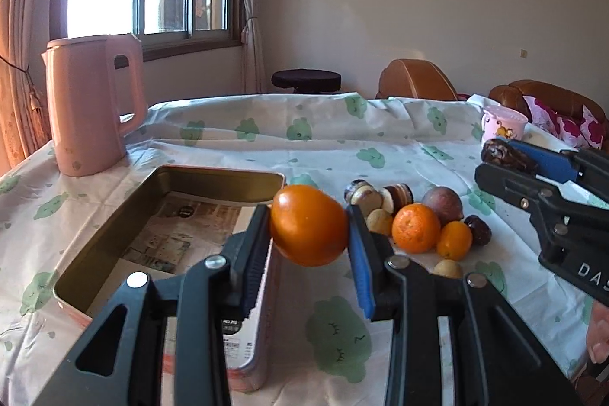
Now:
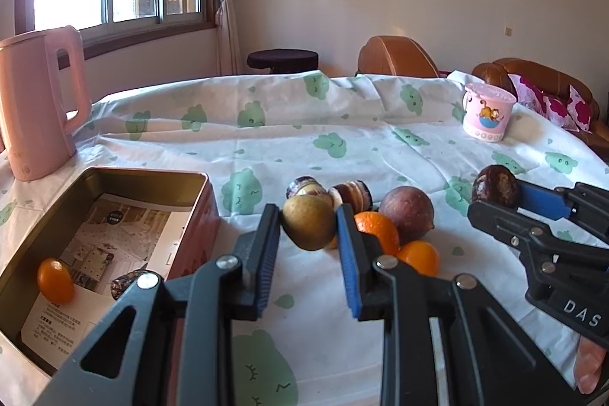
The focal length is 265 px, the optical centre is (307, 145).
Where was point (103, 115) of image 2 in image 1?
[155, 121]
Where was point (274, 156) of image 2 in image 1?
[325, 165]
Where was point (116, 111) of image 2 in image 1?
[169, 119]
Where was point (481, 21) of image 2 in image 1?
[497, 44]
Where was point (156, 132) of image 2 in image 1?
[211, 140]
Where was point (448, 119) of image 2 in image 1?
[469, 138]
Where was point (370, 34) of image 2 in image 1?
[391, 58]
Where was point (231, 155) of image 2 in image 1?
[287, 163]
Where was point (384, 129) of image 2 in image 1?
[414, 146]
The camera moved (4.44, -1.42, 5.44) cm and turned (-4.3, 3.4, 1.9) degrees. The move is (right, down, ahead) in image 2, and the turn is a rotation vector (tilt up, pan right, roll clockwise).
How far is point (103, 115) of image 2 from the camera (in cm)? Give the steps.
Same point in image 1: (155, 121)
Lens distortion: too large to triangulate
Depth by eye ≈ 35.2 cm
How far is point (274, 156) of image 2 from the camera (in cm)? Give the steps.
Same point in image 1: (325, 165)
Lens distortion: small
Without the rotation = (325, 165) rotated by (4.3, -3.4, -1.9) degrees = (310, 145)
Shift in x = 310 - 274 = 36 px
Pixels from centre = 310 - 307 = 3 px
Depth = (focal length × move right - pixels from centre × move ahead) / shift = (265 × 4.44 - 3 × 5.44) / 36 = (1176.6 - 16.32) / 36 = 1160.28 / 36 = 32.2 cm
